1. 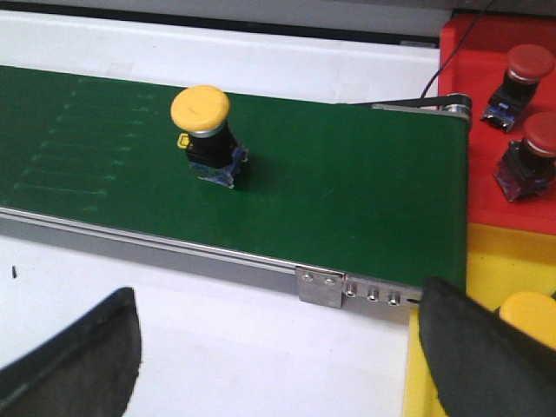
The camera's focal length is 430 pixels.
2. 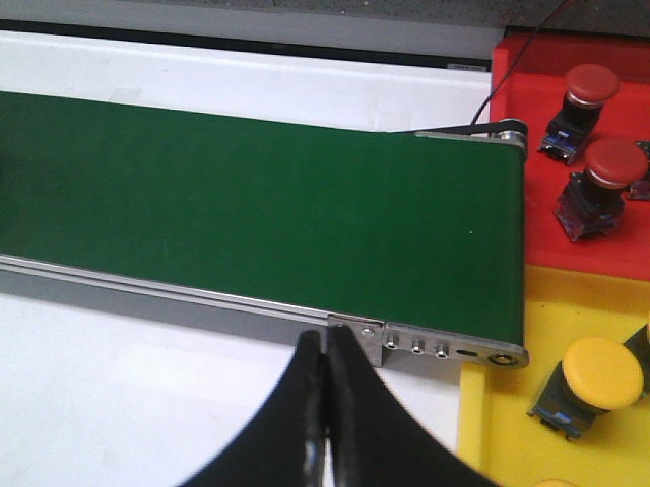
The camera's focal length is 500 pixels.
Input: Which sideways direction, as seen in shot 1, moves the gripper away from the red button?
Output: left
